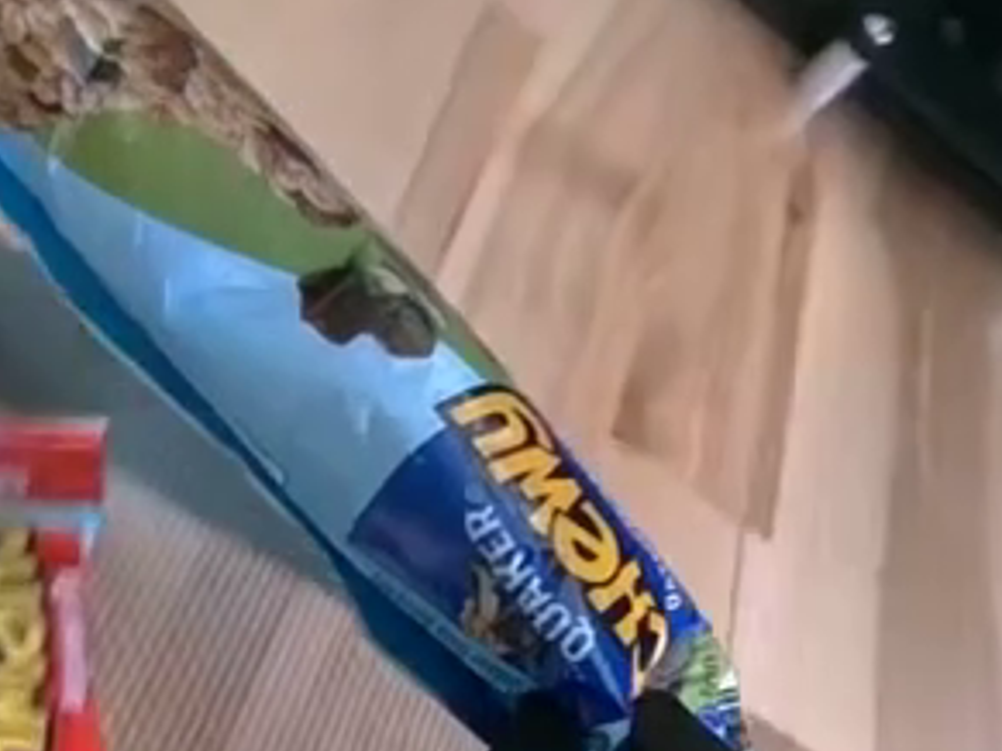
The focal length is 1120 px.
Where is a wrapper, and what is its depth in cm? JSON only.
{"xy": [566, 659], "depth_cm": 10.1}
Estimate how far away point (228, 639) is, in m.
0.161
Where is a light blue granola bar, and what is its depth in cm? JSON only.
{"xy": [266, 304], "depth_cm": 10.3}
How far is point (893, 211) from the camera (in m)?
0.329
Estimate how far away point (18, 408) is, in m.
0.158
